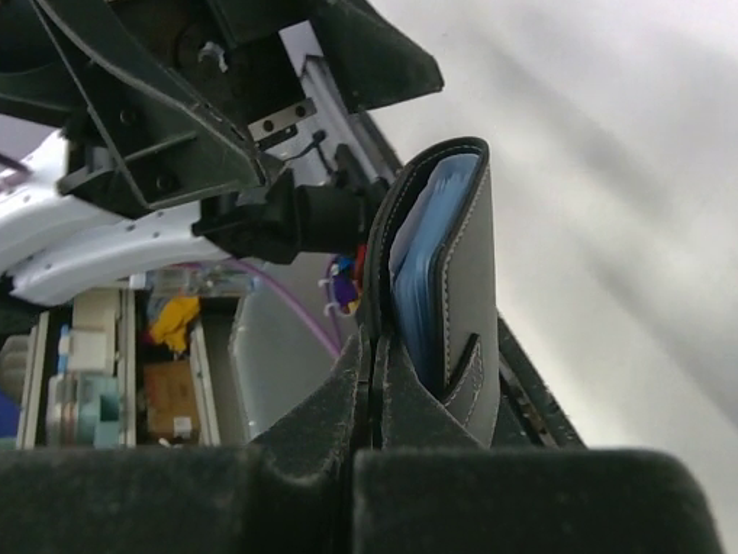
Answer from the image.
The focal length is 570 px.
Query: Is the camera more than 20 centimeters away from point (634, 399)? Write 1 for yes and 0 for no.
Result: 1
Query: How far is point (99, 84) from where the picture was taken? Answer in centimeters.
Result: Approx. 23 centimeters.
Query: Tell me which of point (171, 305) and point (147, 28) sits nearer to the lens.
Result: Point (147, 28).
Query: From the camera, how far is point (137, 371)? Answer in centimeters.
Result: Approx. 241 centimeters.
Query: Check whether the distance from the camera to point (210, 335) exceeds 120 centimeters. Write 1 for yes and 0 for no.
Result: 1
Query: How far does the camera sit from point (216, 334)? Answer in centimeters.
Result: Approx. 282 centimeters.
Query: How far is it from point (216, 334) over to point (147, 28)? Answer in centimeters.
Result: Approx. 267 centimeters.
